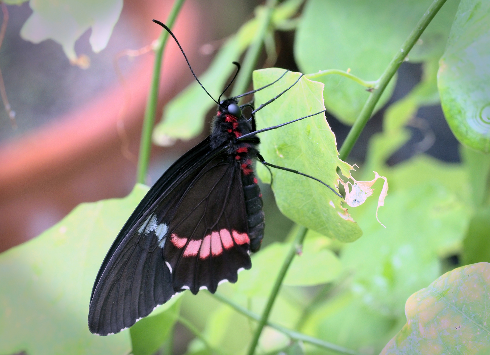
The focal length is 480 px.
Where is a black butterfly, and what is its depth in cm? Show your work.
Pixel: (188, 223)
Opposite edges: (108, 333), (299, 79)
Apparent size = √((299 − 108)² + (333 − 79)²) = 318 px
Actual size ≈ 6.4 cm
Distance from the camera = focal length × actual size ÷ apparent size = 480 × 6.4 ÷ 318 = 9.7 cm
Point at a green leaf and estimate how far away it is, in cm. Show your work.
Pixel: (302, 154)
Opposite edges: (274, 68), (328, 235)
Apparent size = √((328 − 274)² + (235 − 68)²) = 176 px
Actual size ≈ 2.9 cm
Distance from the camera = focal length × actual size ÷ apparent size = 480 × 2.9 ÷ 176 = 7.9 cm
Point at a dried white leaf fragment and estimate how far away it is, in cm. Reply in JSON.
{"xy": [364, 192], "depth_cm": 7.2}
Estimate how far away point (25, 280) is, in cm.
9.0
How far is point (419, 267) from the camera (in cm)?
11.6
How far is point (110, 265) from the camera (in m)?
0.084
